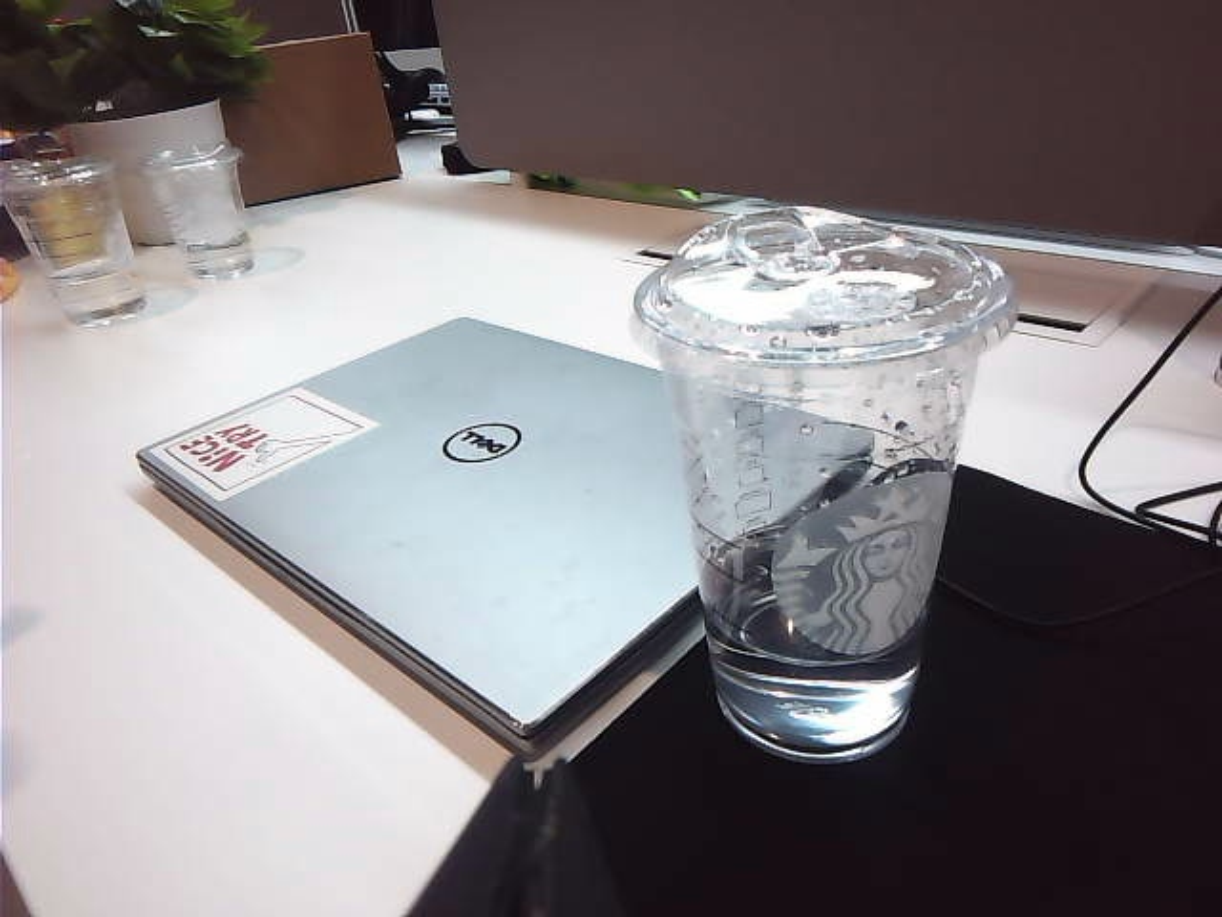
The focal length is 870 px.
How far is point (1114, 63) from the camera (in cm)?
56.5
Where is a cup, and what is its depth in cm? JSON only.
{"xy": [821, 480], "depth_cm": 21.4}
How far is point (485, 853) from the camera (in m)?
0.082
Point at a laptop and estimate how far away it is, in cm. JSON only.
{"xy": [461, 497], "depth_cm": 40.3}
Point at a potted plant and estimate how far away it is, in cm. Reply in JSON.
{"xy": [144, 134], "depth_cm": 88.8}
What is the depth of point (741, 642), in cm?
25.5
